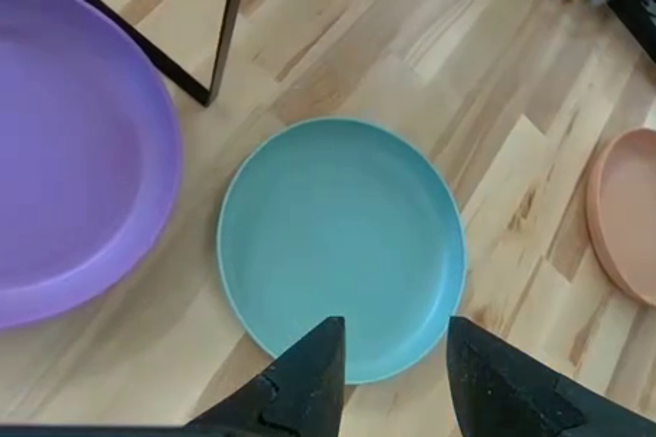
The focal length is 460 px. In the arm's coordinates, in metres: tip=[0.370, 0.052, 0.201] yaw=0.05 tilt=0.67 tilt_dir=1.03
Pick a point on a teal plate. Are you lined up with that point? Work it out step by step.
Teal plate: pixel (340, 239)
Where the gripper would land if lowered straight down: (247, 344)
Error right in the picture ≈ 0.063 m
Error up in the picture ≈ 0.075 m
Picture right, in the arm's axes = (cos(yaw), sin(yaw)) = (cos(0.05), sin(0.05)) = (0.999, 0.050)
Picture up, in the arm's axes = (-sin(yaw), cos(yaw)) = (-0.050, 0.999)
Move = error right × picture right + error up × picture up = 0.063 × (0.999, 0.050) + 0.075 × (-0.050, 0.999) = (0.059, 0.078) m
New position = tip + move = (0.370, 0.052) + (0.059, 0.078) = (0.429, 0.130) m
Length of the move = √(0.059² + 0.078²) = 0.098 m
Lined up (within 0.02 m)? 0.098 ≥ 0.02, so no
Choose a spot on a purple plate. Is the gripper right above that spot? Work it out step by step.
Purple plate: pixel (44, 140)
Where the gripper would land if lowered straight down: (247, 344)
Error right in the picture ≈ -0.124 m
Error up in the picture ≈ 0.116 m
Picture right, in the arm's axes = (cos(yaw), sin(yaw)) = (cos(0.05), sin(0.05)) = (0.999, 0.050)
Picture up, in the arm's axes = (-sin(yaw), cos(yaw)) = (-0.050, 0.999)
Move = error right × picture right + error up × picture up = -0.124 × (0.999, 0.050) + 0.116 × (-0.050, 0.999) = (-0.130, 0.110) m
New position = tip + move = (0.370, 0.052) + (-0.130, 0.110) = (0.240, 0.162) m
Length of the move = √((-0.130)² + 0.110²) = 0.170 m
Lined up (within 0.02 m)? 0.170 ≥ 0.02, so no
